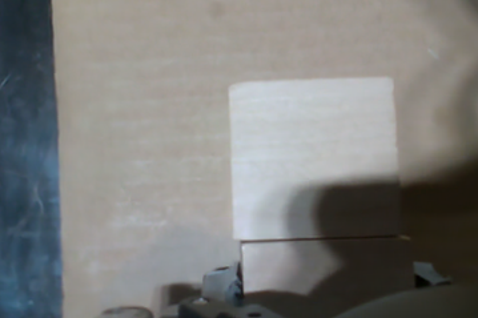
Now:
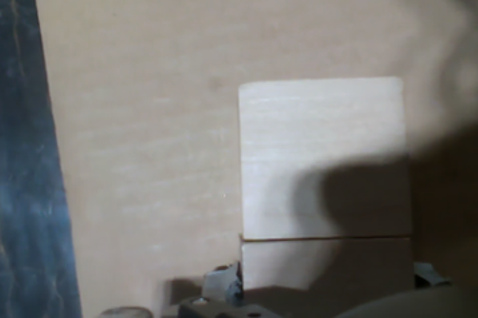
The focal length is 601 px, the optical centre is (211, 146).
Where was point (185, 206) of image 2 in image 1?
[173, 126]
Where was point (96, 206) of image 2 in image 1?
[86, 117]
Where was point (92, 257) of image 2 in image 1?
[76, 166]
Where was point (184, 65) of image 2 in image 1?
out of view
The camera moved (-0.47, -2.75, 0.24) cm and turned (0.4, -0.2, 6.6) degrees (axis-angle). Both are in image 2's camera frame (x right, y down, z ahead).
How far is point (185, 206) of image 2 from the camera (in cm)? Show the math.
Match in image 1: (173, 126)
Lens distortion: small
With the camera's turn undone = (173, 126) rotated by (-0.4, 0.2, -6.6) degrees = (173, 135)
Shift in y = 135 - 206 = -71 px
Pixels from centre = 135 - 146 = -11 px
Depth = (focal length · move down - pixels from centre · move ahead) / shift = (601 · (-2.75) - (-11) · 0.24) / (-71) = (-1652.75 - (-2.64)) / (-71) = -1650.11 / (-71) = 23.2 cm
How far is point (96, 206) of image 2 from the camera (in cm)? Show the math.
Match in image 1: (86, 117)
Lens distortion: small
With the camera's turn undone = (86, 117) rotated by (-0.4, 0.2, -6.6) degrees = (86, 136)
Shift in y = 136 - 206 = -70 px
Pixels from centre = 136 - 146 = -10 px
Depth = (focal length · move down - pixels from centre · move ahead) / shift = (601 · (-2.75) - (-10) · 0.24) / (-70) = (-1652.75 - (-2.4)) / (-70) = -1650.35 / (-70) = 23.6 cm
